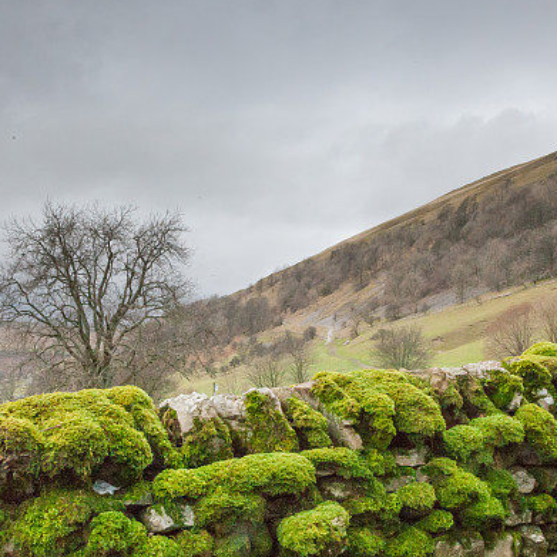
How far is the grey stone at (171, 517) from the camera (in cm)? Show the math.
Endpoints: (140, 516), (195, 518)
True size ≈ 30.1 cm
Apparent size = √((195 - 140)² + (518 - 516)²) = 55 px
Focal length ≈ 570 px
Distance from the camera = focal length · true size / apparent size = 570 · 30.1 / 55 = 311.9 cm
